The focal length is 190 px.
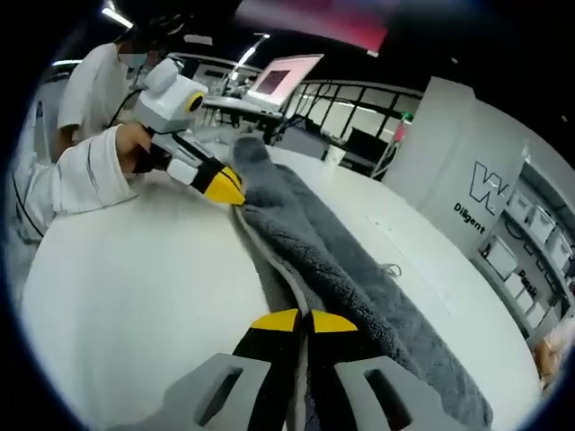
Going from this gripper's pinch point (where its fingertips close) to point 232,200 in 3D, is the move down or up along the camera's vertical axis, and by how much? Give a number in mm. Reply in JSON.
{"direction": "up", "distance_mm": 82}

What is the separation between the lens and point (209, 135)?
0.455m

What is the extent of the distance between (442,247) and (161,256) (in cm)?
75.6

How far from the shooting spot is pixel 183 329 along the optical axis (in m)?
0.101

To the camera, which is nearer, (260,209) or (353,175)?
(260,209)

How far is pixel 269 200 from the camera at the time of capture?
0.238 m

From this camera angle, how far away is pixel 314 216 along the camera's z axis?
315 millimetres

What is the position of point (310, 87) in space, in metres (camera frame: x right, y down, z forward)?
(0.399, -4.704, 5.368)

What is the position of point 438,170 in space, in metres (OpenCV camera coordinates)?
(1.911, -0.727, 2.014)

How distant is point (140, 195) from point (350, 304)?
27.0 centimetres

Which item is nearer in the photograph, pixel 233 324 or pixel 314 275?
pixel 233 324

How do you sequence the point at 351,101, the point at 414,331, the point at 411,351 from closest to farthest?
the point at 411,351 < the point at 414,331 < the point at 351,101

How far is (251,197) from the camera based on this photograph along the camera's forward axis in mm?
231

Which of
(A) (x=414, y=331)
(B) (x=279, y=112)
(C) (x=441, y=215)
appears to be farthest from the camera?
(C) (x=441, y=215)

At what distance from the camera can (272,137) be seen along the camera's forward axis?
0.745m

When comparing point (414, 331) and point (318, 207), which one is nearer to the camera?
point (414, 331)

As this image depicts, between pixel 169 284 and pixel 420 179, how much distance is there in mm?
2871

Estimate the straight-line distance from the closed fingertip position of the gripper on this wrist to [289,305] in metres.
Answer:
0.040

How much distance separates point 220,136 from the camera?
1.571 feet

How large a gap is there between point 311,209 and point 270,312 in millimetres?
214

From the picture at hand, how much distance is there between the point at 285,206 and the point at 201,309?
0.159 meters

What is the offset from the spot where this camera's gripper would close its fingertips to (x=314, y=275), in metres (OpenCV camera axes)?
(0.002, -0.011, 0.030)

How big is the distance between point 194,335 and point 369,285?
197mm

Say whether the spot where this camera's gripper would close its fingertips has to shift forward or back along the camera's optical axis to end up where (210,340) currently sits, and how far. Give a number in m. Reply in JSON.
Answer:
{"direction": "back", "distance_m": 0.024}

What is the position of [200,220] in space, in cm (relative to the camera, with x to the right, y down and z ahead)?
(-11.4, -0.3, 20.1)

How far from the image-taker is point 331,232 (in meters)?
0.294

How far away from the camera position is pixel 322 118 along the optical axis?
4.946 metres
